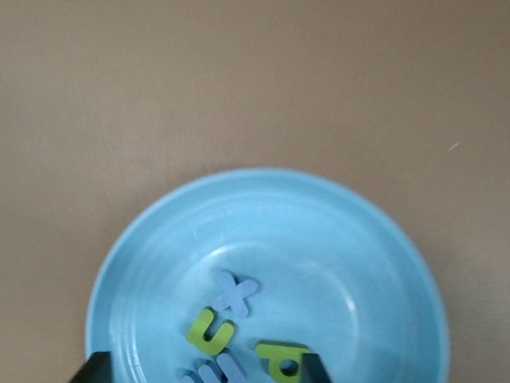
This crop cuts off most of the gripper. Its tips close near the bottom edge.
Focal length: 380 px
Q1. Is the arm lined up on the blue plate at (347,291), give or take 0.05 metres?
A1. no

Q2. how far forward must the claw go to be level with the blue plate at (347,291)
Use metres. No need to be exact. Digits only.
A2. 0.06

